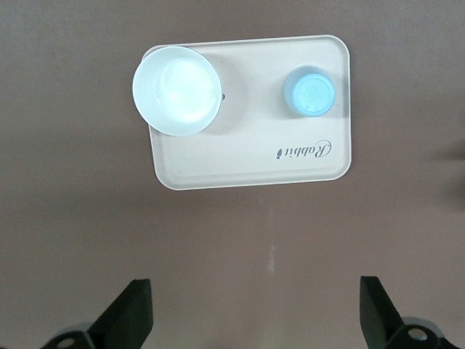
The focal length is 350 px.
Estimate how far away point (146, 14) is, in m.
0.50
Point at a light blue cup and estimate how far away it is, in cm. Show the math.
Pixel: (308, 88)
Edge pixels: (291, 109), (326, 74)
Size in the image = sqrt((326 - 291)^2 + (109 - 74)^2) = 49 px
Physical size ≈ 6.3 cm
Distance from the camera = focal length * physical size / size in the image = 350 * 6.3 / 49 = 45.0 cm
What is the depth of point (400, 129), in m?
0.55
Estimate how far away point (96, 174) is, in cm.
55.5
